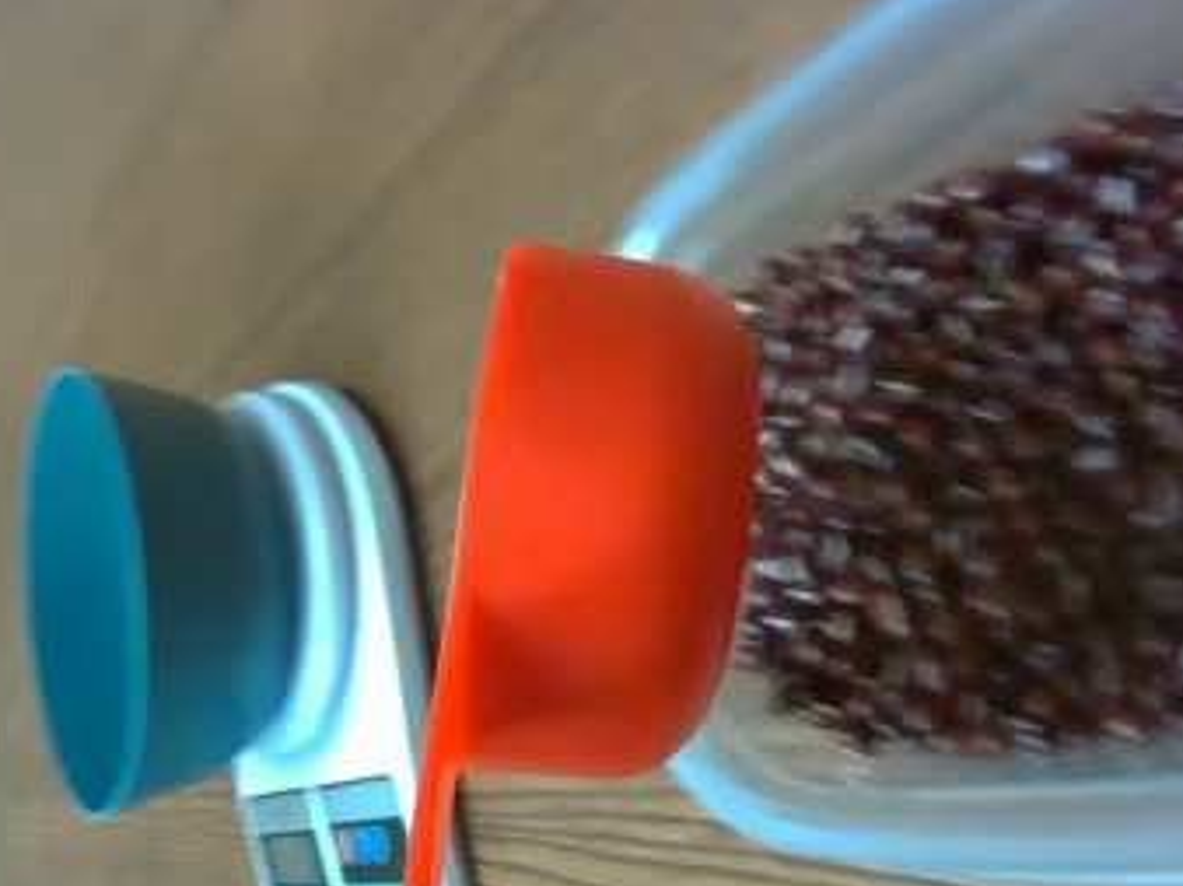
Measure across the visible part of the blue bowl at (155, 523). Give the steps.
True size ~ 13.7 cm
Opposite edges: (159, 393), (159, 793)
Apparent size = 793 - 393 = 400 px
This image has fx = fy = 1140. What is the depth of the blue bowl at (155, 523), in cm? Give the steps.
Distance = focal length * true size / apparent size = 1140 * 13.7 / 400 = 39.0 cm
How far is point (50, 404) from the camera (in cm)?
44.7
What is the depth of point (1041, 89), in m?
0.161
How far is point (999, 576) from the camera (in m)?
0.182
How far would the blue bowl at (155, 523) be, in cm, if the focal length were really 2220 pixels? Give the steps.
Distance = focal length * true size / apparent size = 2220 * 13.7 / 400 = 76.0 cm
